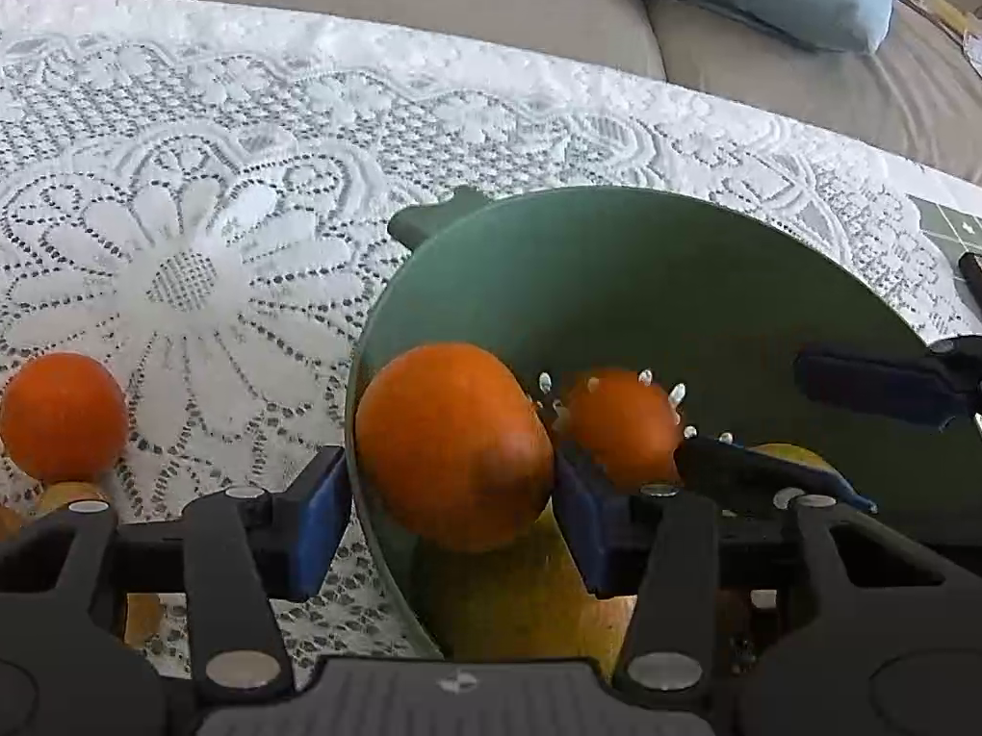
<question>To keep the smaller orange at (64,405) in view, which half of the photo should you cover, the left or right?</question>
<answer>right</answer>
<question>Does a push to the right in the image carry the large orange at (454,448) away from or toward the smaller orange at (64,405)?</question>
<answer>away from</answer>
